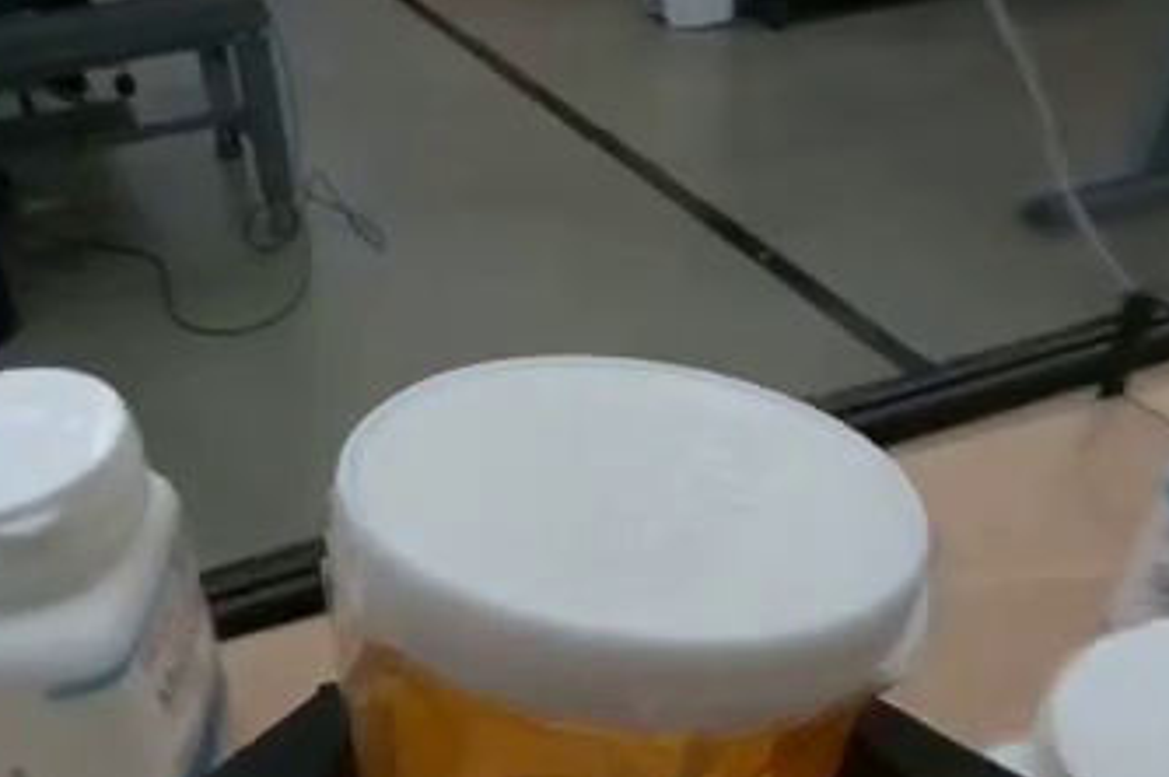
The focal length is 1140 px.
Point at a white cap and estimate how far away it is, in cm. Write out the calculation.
Position in the image: (631, 540)
Opposite edges: (332, 509), (923, 578)
Apparent span = sqrt((923 - 332)^2 + (578 - 509)^2) = 595 px
Physical span ≈ 4.4 cm
Depth = focal length * physical span / apparent span = 1140 * 4.4 / 595 = 8.4 cm
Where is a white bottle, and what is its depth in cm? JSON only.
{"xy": [54, 638], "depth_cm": 16.7}
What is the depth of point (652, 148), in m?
2.97
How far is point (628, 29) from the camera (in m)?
3.74
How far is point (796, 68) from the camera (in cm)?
336.9
